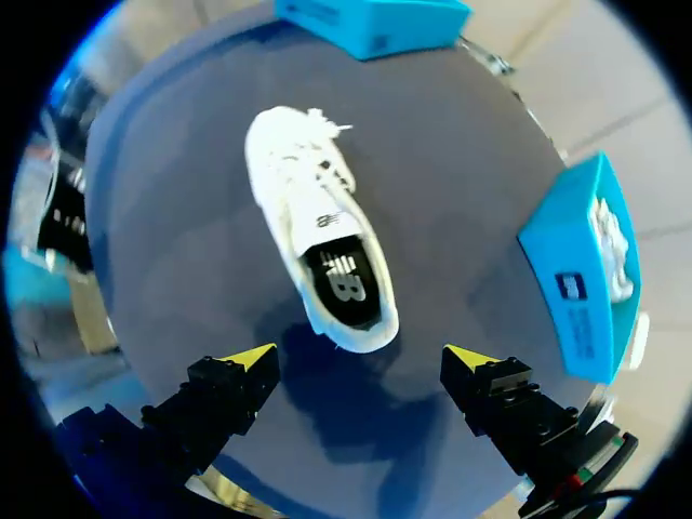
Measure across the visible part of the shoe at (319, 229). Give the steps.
Actual span ≈ 7.3 cm
Opposite edges: (275, 242), (365, 217)
Span in pixels = sqrt((365 - 275)^2 + (242 - 217)^2) = 93 px
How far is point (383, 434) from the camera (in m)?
0.256
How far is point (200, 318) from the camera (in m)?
0.234
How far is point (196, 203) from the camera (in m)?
0.242
